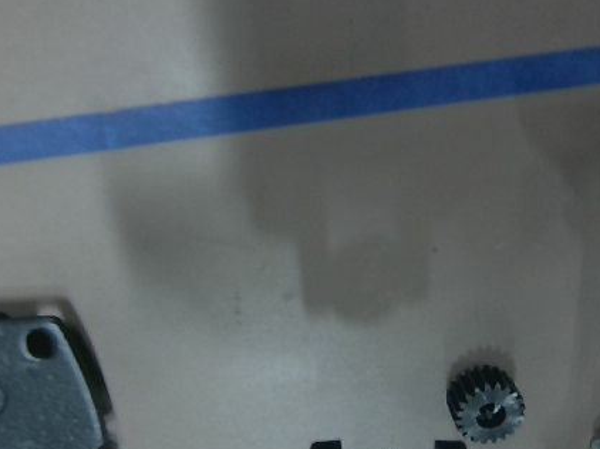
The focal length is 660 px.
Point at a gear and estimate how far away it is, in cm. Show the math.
Location: (485, 402)
Opposite edges: (468, 369), (503, 438)
Apparent size = √((503 − 468)² + (438 − 369)²) = 77 px
True size ≈ 2.3 cm
Depth = focal length × true size ÷ apparent size = 660 × 2.3 ÷ 77 = 19.7 cm
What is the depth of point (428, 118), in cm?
17.7
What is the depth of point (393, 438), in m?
0.21
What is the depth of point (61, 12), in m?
0.16
